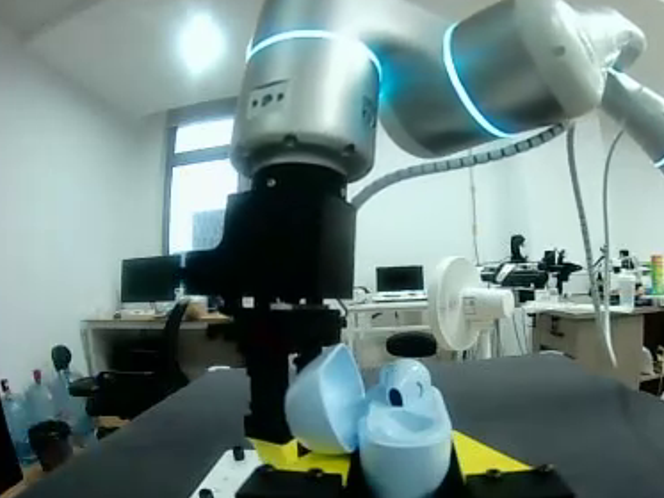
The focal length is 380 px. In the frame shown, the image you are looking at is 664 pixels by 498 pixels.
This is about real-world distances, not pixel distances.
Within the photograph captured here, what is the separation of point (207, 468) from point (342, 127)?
30.1 centimetres

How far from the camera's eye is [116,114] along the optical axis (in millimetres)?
2647

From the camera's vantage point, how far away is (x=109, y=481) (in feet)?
0.804

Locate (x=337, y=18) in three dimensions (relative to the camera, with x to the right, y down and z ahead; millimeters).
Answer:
(-4, -150, 210)

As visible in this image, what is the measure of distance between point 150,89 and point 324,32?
301.5cm

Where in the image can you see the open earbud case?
(399, 417)

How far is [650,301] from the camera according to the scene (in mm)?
1216

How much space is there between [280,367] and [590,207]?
3.091 metres

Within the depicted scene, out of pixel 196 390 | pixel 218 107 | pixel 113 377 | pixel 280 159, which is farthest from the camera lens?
pixel 218 107

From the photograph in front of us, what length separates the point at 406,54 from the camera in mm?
231

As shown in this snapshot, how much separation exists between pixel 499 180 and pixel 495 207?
9.07 inches

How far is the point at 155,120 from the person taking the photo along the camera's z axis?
3185 mm

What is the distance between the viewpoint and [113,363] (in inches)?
90.23

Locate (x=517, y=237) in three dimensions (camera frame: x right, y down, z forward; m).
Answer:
(1.024, -0.083, 1.912)

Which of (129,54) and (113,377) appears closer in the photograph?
(113,377)

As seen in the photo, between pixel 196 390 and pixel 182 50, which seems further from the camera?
pixel 182 50

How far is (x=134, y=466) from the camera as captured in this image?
27.9 centimetres

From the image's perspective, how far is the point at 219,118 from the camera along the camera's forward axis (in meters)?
3.093
